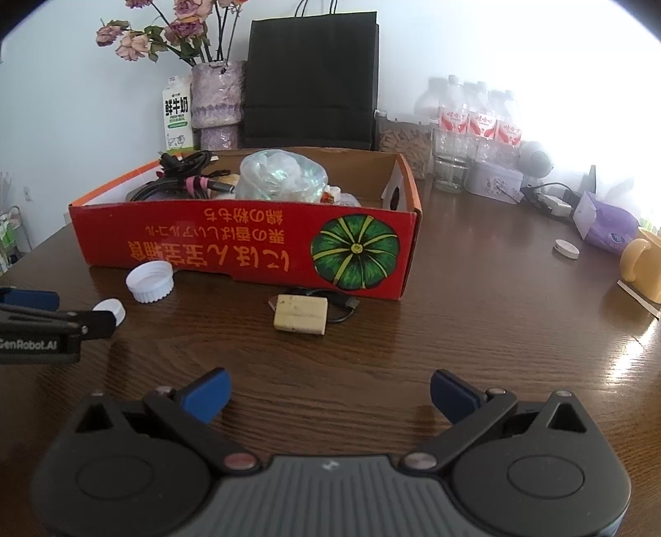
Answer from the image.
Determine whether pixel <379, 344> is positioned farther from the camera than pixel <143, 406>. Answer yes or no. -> yes
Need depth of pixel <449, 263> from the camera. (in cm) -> approximately 28.3 centimetres
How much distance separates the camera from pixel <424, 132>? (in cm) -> approximately 48.8 centimetres
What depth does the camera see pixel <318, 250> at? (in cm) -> approximately 21.0 centimetres
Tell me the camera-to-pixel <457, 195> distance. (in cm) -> approximately 48.3 centimetres
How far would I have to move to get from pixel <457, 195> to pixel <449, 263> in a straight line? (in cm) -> approximately 26.9 centimetres
